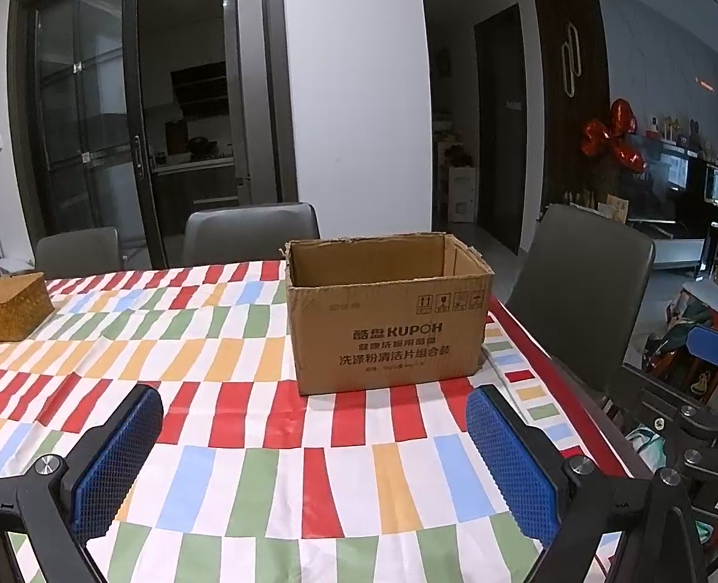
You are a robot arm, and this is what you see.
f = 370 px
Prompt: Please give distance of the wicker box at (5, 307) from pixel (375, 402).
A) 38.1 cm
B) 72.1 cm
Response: B

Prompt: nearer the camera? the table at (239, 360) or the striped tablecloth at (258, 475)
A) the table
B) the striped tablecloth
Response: B

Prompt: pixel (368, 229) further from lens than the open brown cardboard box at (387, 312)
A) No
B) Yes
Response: B

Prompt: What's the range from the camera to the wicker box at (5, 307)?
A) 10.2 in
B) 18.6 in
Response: B

